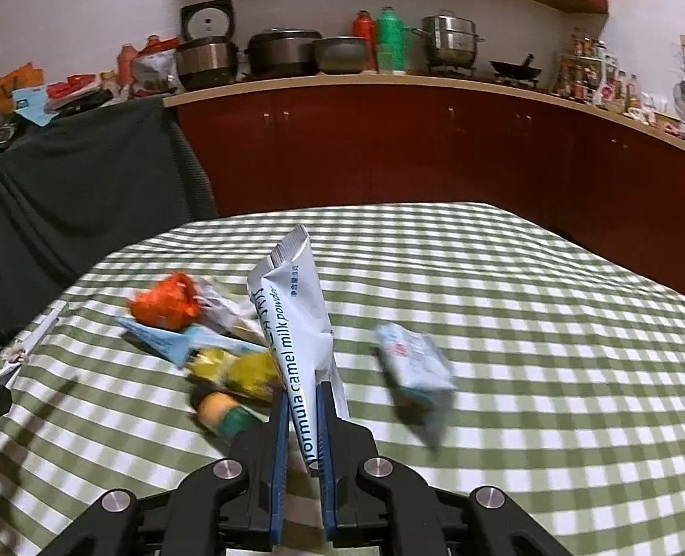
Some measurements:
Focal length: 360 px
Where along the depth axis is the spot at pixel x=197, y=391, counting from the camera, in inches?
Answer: Roughly 7.8in.
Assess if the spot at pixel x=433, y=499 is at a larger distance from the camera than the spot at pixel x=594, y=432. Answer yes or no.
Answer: no
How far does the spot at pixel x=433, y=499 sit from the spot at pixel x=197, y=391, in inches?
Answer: About 6.8in.
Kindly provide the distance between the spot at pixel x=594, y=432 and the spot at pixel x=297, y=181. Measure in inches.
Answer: Roughly 51.1in.
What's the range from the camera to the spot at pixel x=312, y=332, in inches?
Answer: Somewhere near 5.3in.
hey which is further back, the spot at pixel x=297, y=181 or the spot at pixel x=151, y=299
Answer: Farther: the spot at pixel x=297, y=181
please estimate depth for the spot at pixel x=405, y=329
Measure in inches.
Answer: That's 10.0in.
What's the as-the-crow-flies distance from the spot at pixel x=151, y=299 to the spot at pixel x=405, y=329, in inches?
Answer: They're about 7.7in apart.
